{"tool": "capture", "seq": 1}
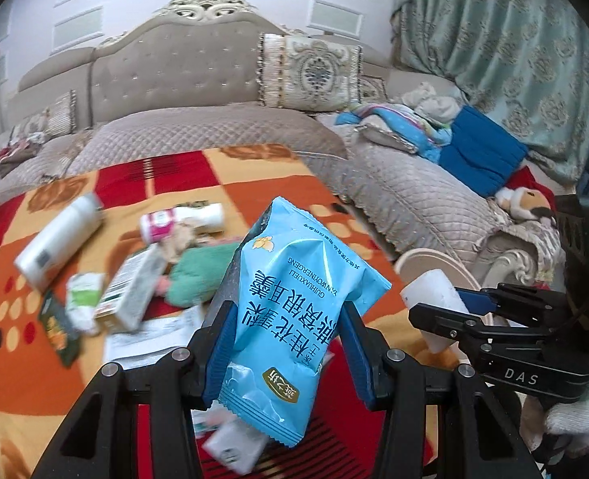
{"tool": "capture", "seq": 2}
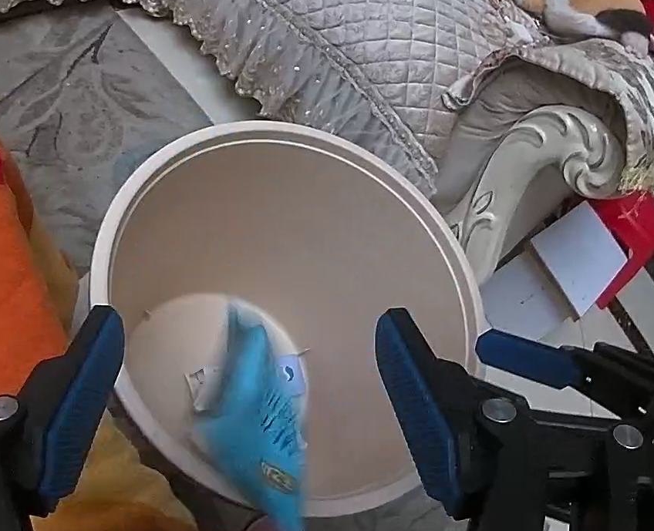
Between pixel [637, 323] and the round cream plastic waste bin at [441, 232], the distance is 1096mm.
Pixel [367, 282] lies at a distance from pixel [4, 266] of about 315mm.
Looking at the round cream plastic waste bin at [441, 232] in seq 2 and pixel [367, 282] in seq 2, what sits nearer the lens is the round cream plastic waste bin at [441, 232] in seq 2.
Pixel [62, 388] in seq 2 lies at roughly 82mm from the camera.
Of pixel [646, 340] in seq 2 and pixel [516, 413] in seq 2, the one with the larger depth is pixel [646, 340] in seq 2.
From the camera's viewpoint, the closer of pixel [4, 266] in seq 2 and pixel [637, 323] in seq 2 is pixel [4, 266] in seq 2.
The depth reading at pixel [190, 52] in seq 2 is 932mm.
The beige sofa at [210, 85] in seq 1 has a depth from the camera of 1228mm.
